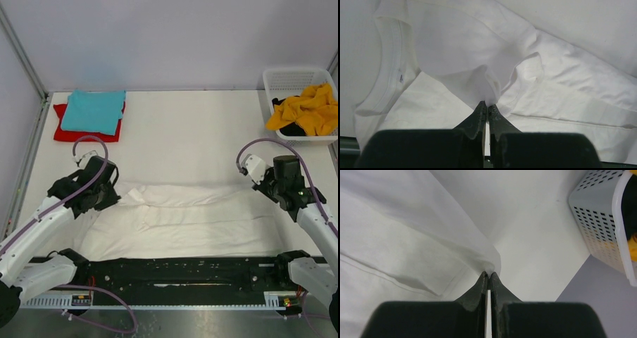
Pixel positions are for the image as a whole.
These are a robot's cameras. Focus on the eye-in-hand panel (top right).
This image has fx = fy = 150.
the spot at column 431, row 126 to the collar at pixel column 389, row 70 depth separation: 1.7 in
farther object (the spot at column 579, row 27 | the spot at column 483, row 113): the spot at column 579, row 27
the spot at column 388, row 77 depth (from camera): 8.5 in
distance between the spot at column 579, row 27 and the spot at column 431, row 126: 12.4 in
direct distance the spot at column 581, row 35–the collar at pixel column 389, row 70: 12.9 in
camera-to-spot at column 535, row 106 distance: 11.9 in
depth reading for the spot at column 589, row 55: 11.6 in
